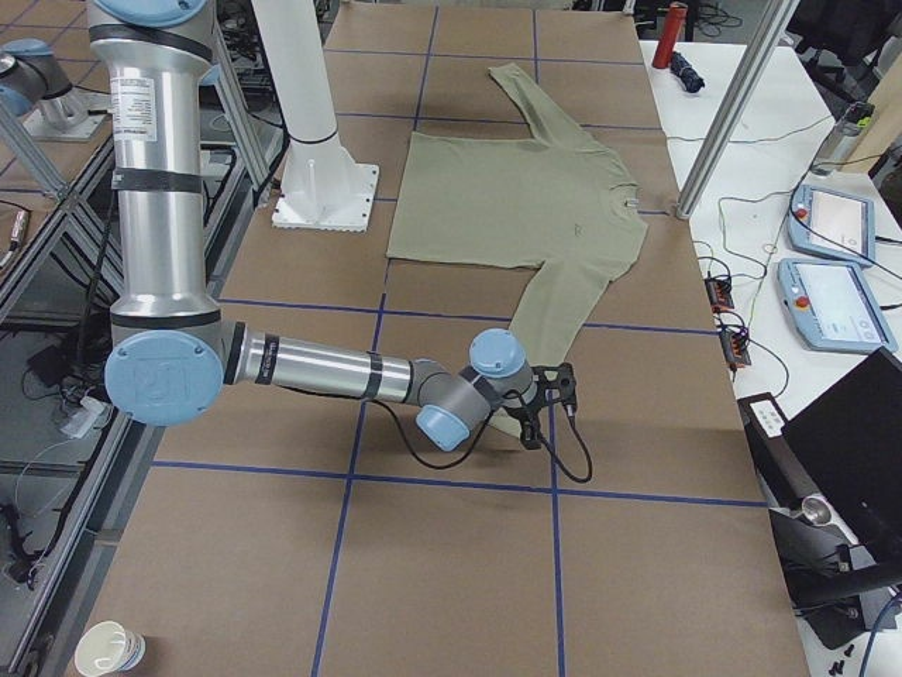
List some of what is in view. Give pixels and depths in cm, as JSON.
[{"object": "white power strip", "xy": [79, 426], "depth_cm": 184.5}, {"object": "red bottle", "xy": [674, 23], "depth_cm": 193.3}, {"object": "aluminium frame post", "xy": [771, 26], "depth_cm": 101.3}, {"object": "dark folded umbrella", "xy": [691, 81], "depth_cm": 196.8}, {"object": "grey water bottle", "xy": [853, 126], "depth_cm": 157.1}, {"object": "black laptop", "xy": [849, 442], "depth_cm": 85.9}]
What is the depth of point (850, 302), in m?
1.372
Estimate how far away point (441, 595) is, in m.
0.901
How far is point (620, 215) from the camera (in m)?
1.442
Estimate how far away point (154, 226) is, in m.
0.565
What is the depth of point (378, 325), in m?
1.232
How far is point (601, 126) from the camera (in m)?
1.701
